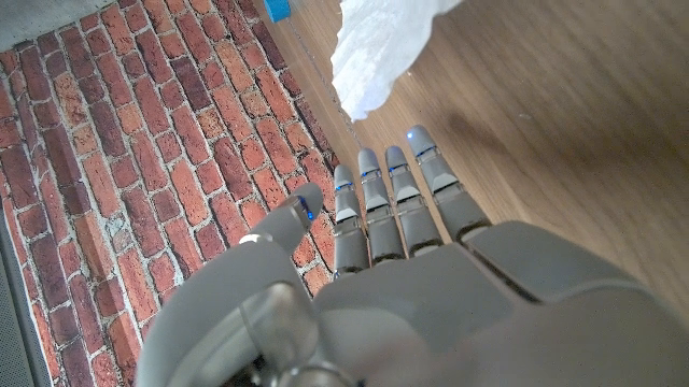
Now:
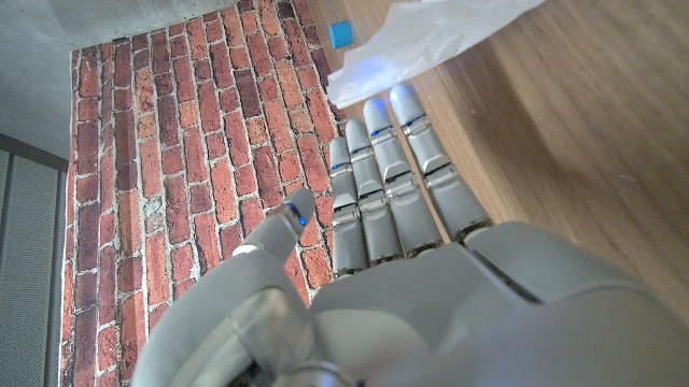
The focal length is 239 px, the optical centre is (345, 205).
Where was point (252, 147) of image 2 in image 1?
[209, 141]
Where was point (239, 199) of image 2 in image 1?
[208, 197]
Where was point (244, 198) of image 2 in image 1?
[213, 195]
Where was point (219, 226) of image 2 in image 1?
[192, 229]
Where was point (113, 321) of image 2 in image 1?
[104, 347]
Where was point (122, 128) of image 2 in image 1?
[55, 147]
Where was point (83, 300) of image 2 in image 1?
[64, 335]
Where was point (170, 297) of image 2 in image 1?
[158, 308]
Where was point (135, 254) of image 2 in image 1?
[108, 276]
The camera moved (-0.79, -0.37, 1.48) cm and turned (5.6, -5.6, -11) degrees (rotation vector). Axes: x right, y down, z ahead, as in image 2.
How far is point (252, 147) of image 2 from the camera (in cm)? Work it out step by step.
Match in image 1: (209, 141)
Lens distortion: small
Corrected for the turn = (209, 141) rotated by (-5.6, 5.6, 11) degrees = (252, 147)
Disparity in x = 252 − 252 = 0 px, too small to triangulate
Depth by eye ≈ 72.0 cm
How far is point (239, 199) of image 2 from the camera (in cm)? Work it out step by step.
Match in image 1: (208, 197)
Lens distortion: small
Corrected for the turn = (208, 197) rotated by (-5.6, 5.6, 11) degrees = (239, 198)
Disparity in y = 198 − 199 = -1 px, too small to triangulate
Depth by eye ≈ 67.4 cm
